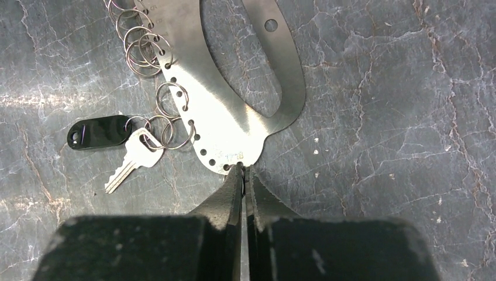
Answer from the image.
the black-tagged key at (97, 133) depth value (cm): 17.0
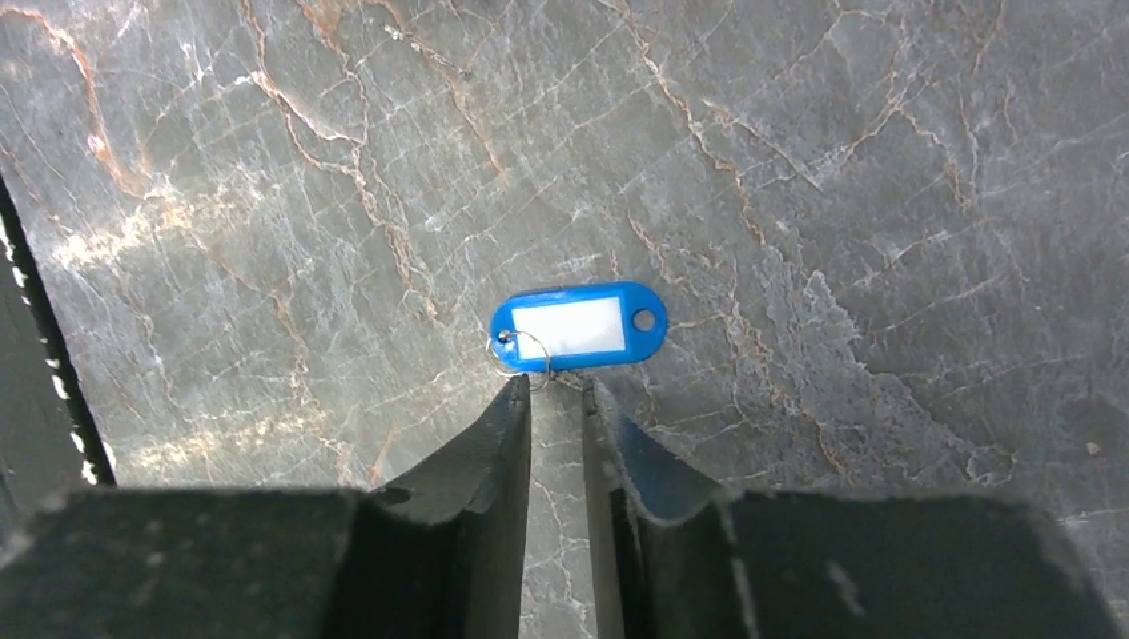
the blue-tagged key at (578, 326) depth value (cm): 15.6
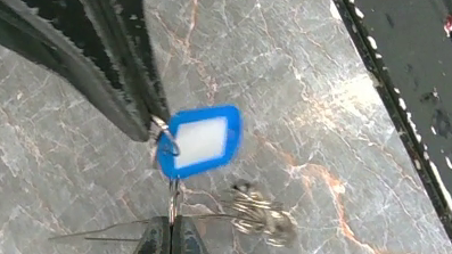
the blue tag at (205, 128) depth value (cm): 15.5
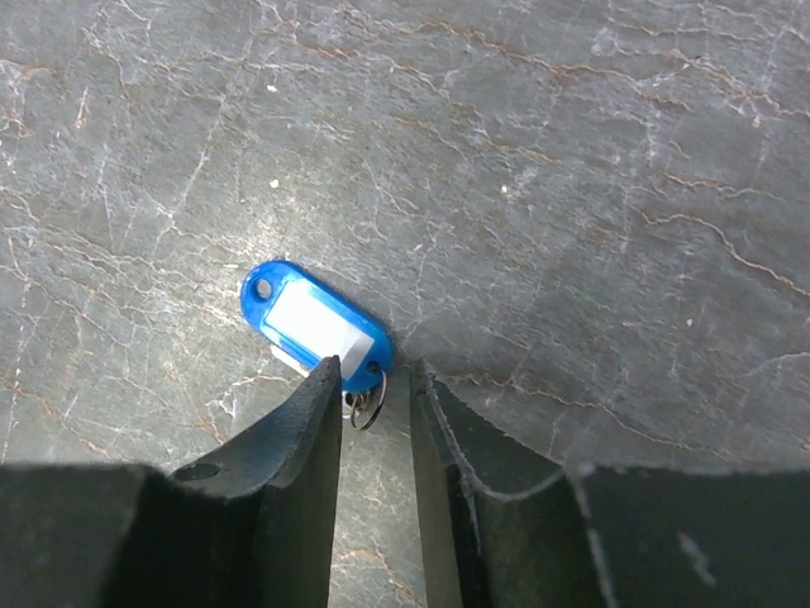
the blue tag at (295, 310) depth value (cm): 15.5
